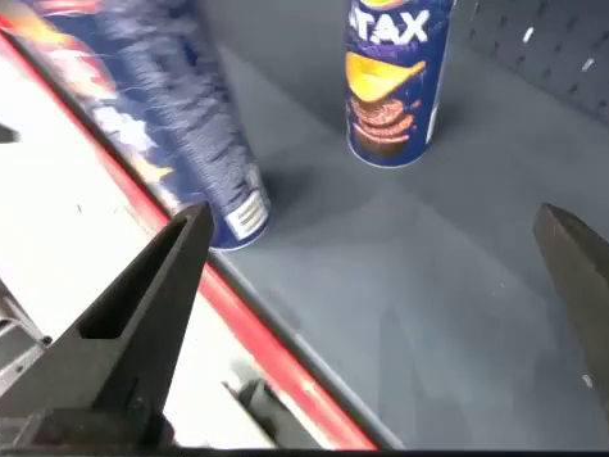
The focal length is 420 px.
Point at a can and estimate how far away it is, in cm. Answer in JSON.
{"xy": [399, 27], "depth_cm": 21.3}
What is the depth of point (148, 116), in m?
0.170
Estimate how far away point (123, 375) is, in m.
0.076
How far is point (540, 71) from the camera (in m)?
0.348
